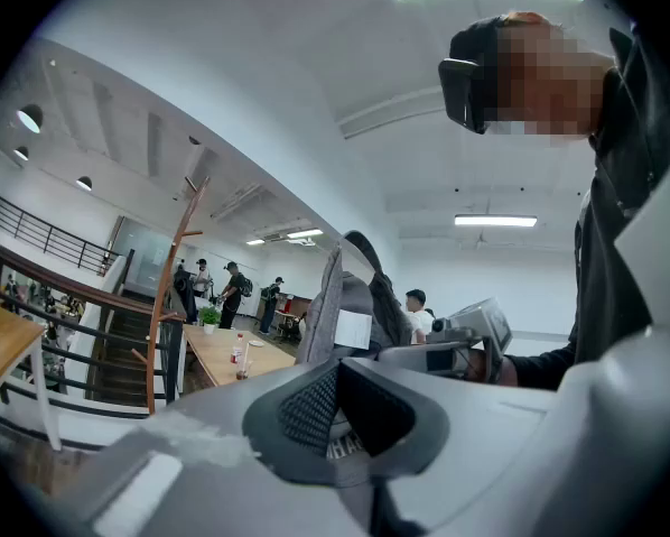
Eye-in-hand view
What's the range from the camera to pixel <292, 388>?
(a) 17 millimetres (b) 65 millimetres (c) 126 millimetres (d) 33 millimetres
b
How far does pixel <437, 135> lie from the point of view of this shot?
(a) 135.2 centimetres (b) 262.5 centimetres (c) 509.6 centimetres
a
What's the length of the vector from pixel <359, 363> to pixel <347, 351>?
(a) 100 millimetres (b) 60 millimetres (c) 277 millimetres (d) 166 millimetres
b
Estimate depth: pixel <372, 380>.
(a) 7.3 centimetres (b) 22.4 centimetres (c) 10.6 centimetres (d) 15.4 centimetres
a
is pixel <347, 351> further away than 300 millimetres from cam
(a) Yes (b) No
b
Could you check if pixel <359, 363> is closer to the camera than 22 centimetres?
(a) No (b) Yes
b
